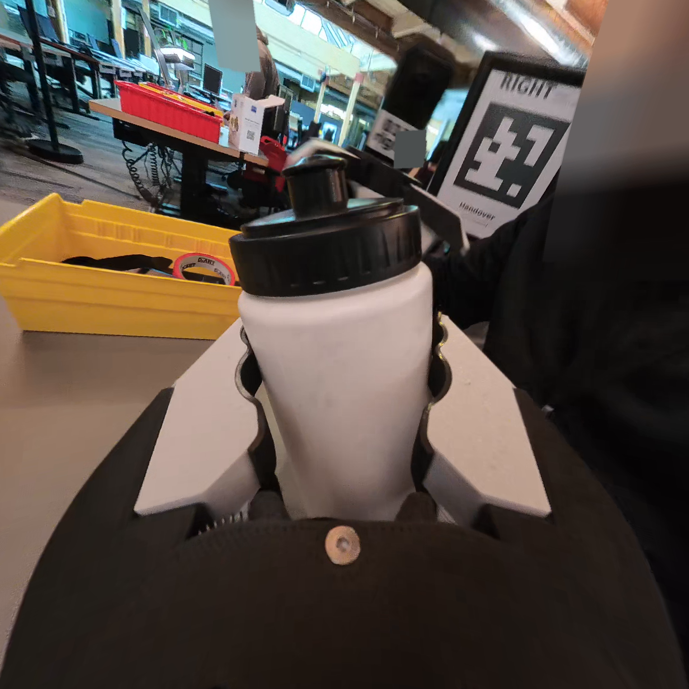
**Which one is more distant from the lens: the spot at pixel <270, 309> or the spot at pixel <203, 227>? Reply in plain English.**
Of the spot at pixel <270, 309> and the spot at pixel <203, 227>, the one sitting further away is the spot at pixel <203, 227>.

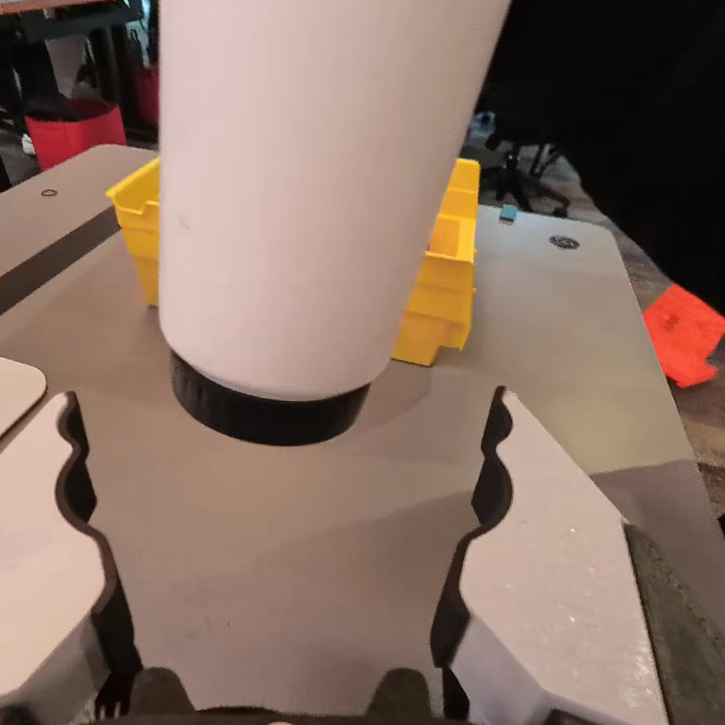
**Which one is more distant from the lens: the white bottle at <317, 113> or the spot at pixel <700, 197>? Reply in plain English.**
Of the white bottle at <317, 113> and the spot at pixel <700, 197>, the one sitting further away is the spot at pixel <700, 197>.

